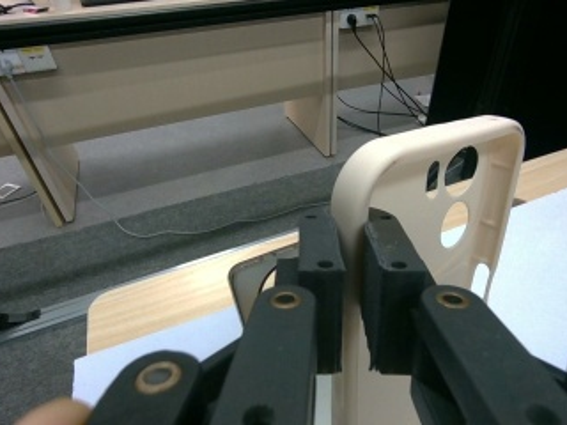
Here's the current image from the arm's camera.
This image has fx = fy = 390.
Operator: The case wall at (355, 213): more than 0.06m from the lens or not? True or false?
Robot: true
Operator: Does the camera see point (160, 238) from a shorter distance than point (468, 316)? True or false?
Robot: false
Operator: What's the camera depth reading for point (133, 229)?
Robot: approximately 1.59m
